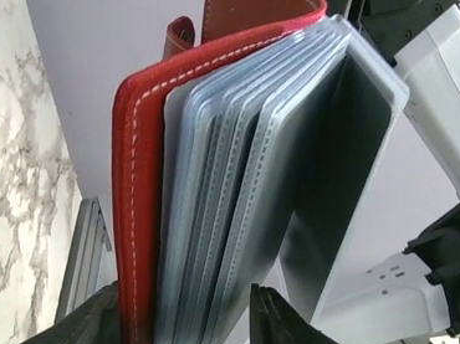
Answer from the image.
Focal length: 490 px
Query: State the lateral offset of the red card holder at (257, 4) with respect to the gripper tips.
Result: right 23 mm
Query: From the fingertips, how far forward (along the gripper axis) is the red card holder at (257, 4)?
Result: 85 mm
